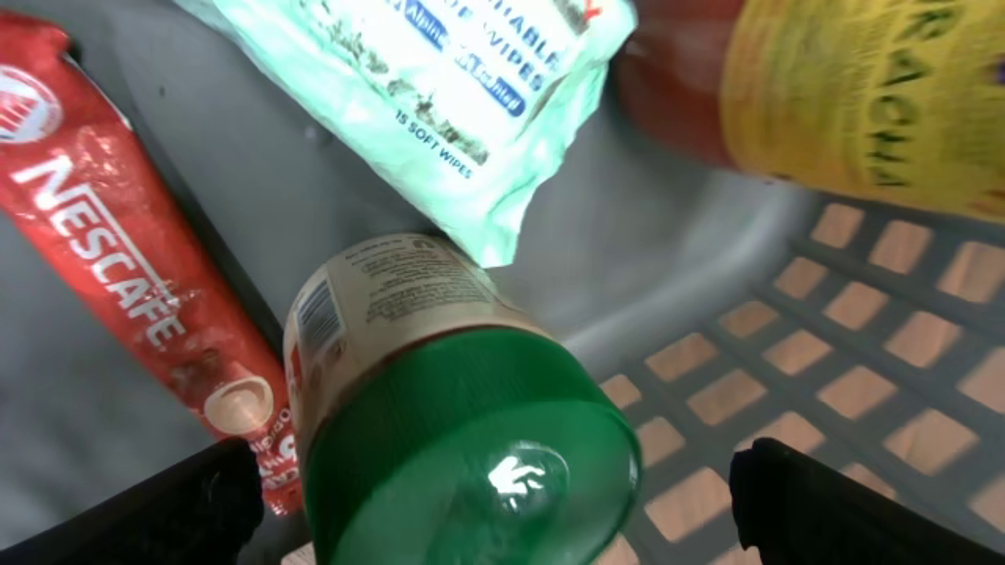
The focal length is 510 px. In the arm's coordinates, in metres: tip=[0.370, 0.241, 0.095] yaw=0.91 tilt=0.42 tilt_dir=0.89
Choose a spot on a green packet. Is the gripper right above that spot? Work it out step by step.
Green packet: pixel (451, 85)
Going straight down, the gripper lands at: (498, 463)
Gap right in the picture ≈ 0.007 m (measured in the arm's xy plane; from this camera angle, the point appears left of the landing spot)
Gap up in the picture ≈ 0.063 m
Picture right, in the arm's axes = (cos(yaw), sin(yaw)) = (cos(0.91), sin(0.91)) = (0.614, 0.790)
Picture up, in the arm's axes = (-sin(yaw), cos(yaw)) = (-0.790, 0.614)
Move = gap right × picture right + gap up × picture up = 0.007 × (0.614, 0.790) + 0.063 × (-0.790, 0.614) = (-0.045, 0.044) m
New position = tip + move = (0.370, 0.241) + (-0.045, 0.044) = (0.325, 0.285) m
Length of the move = √((-0.045)² + 0.044²) = 0.063 m
Lined up (within 0.02 m)? 0.063 ≥ 0.02, so no
